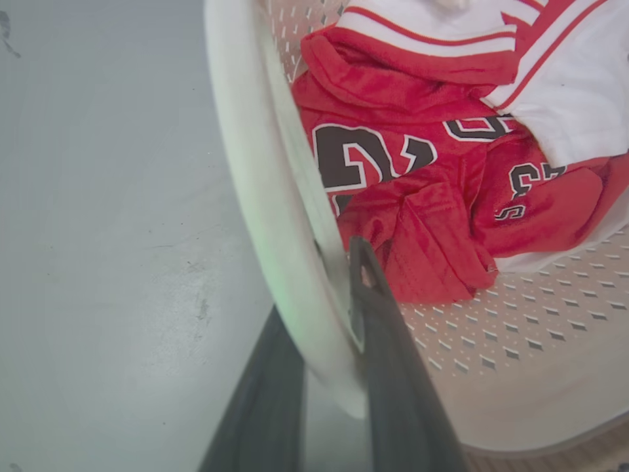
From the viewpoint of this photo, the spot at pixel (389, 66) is 7.9 in away.
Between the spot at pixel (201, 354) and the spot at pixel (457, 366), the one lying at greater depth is the spot at pixel (201, 354).
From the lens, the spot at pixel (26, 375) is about 13.0 in away.
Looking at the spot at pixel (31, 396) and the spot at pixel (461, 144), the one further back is the spot at pixel (31, 396).
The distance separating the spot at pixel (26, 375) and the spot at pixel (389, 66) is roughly 17.0 in.
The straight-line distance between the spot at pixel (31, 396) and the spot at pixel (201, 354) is 6.8 in.
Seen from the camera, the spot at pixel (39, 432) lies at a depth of 13.5 in.
